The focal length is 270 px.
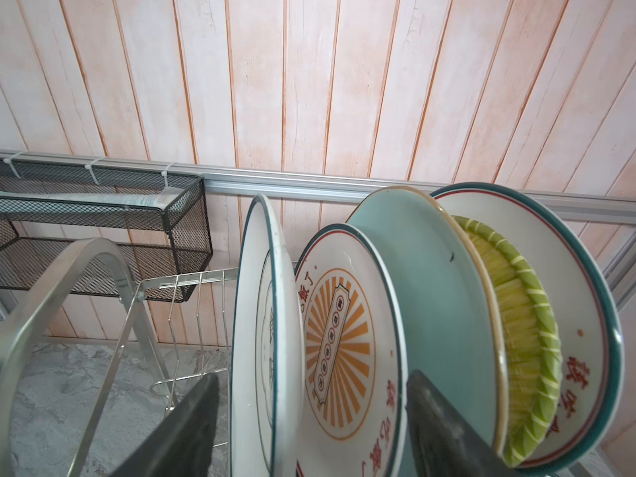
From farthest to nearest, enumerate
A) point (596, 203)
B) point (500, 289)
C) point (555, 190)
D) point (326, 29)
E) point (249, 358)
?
point (555, 190) > point (596, 203) > point (326, 29) > point (249, 358) > point (500, 289)

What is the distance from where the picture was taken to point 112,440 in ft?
1.430

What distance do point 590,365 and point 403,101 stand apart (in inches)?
13.85

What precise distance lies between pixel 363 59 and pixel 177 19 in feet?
0.818

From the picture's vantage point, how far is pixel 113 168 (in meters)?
0.381

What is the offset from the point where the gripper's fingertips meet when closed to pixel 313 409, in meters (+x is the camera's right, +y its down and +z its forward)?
(-0.001, 0.082, 0.125)

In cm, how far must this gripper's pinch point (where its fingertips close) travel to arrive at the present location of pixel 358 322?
9.2

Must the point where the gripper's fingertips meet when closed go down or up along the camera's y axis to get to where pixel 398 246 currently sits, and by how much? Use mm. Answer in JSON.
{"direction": "up", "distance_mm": 44}

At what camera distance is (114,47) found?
34.9 centimetres

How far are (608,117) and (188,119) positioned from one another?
62.0 centimetres

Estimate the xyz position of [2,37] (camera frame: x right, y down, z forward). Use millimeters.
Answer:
(-419, -251, 337)

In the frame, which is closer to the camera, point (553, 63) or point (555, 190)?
point (553, 63)

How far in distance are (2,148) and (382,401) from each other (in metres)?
0.625

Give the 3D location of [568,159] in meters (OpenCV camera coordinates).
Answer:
(0.393, -0.117, 0.428)

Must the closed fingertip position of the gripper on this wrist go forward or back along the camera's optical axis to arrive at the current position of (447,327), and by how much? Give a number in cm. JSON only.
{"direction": "forward", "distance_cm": 4.8}

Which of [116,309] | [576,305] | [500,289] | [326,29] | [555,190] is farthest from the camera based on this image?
[116,309]

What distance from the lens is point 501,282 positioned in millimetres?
182

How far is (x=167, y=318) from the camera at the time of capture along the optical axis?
1.912 feet

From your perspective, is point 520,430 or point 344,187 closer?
point 520,430

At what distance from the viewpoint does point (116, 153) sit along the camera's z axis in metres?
0.414

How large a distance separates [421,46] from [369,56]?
0.227 feet

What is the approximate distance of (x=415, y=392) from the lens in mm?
87

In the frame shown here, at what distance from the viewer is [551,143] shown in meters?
0.417

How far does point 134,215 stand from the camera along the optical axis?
297 millimetres

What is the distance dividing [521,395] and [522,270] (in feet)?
0.226

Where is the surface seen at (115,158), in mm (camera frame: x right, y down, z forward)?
(-314, -116, 403)

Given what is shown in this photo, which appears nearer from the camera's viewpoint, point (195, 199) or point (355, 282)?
point (355, 282)
